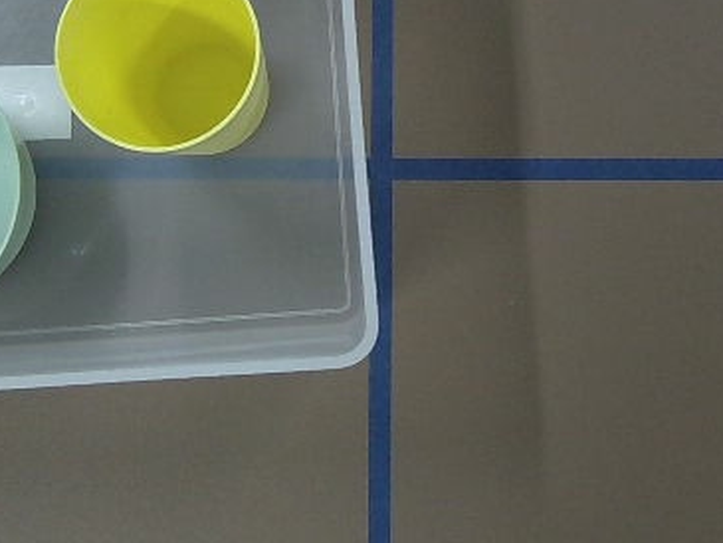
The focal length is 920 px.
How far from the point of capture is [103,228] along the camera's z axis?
42.8 cm

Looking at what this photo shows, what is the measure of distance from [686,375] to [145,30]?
0.927 feet

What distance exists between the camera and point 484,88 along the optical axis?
0.419m

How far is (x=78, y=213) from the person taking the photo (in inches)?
16.89

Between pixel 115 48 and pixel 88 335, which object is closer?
pixel 115 48

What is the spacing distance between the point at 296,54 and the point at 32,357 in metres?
0.175

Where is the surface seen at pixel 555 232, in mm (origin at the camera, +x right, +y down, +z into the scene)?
(88, -18, 416)

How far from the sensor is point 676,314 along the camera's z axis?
0.413 m

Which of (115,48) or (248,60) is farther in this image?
(248,60)

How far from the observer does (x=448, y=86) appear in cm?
42.0

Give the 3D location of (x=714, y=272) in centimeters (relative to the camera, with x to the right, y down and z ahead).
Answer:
(16.0, 0.0, 41.2)

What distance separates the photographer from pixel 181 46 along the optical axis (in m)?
0.420

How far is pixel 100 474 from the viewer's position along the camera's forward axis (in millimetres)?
427

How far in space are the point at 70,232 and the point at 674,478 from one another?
29.5 cm

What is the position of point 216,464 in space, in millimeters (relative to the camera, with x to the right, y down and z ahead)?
(-65, 86, 424)

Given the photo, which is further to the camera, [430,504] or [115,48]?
[430,504]

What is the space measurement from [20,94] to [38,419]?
15.0 centimetres

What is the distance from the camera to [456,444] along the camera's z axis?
41.8 cm

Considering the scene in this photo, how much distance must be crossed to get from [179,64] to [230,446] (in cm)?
17.6

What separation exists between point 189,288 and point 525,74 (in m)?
0.183

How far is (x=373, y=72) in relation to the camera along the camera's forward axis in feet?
1.384
